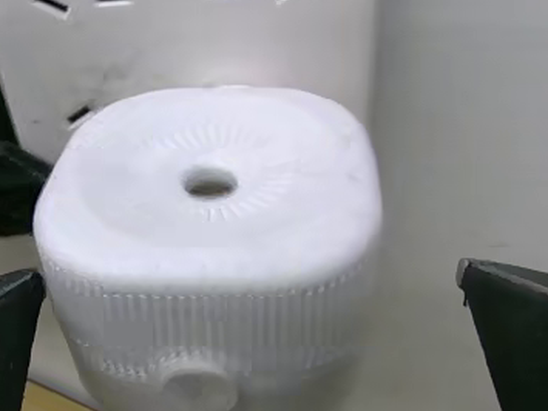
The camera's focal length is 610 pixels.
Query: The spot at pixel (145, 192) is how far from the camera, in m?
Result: 0.10 m
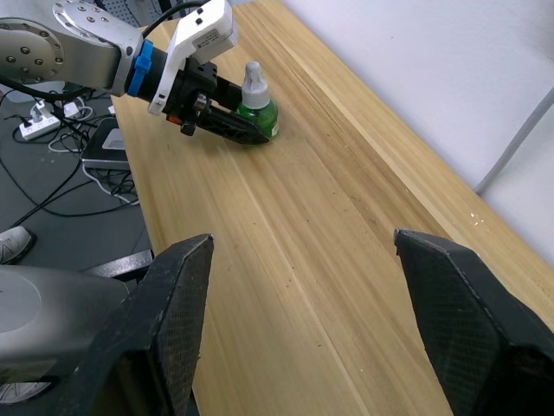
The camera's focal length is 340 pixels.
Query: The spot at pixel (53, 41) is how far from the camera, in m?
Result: 0.24 m
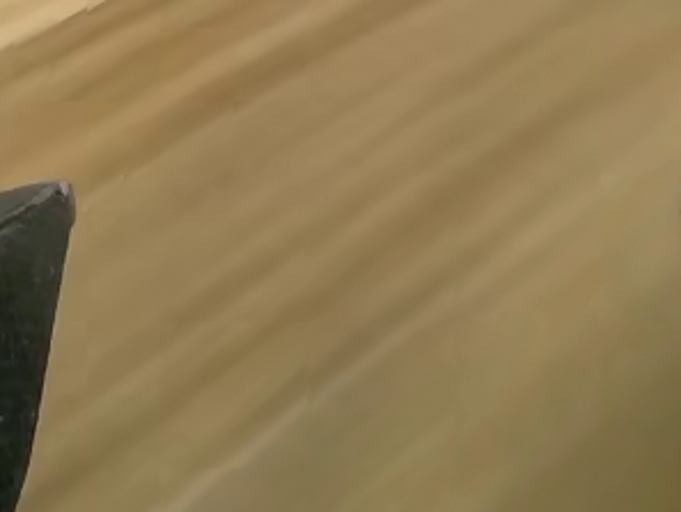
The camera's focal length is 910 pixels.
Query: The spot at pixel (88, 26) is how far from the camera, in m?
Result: 0.28 m
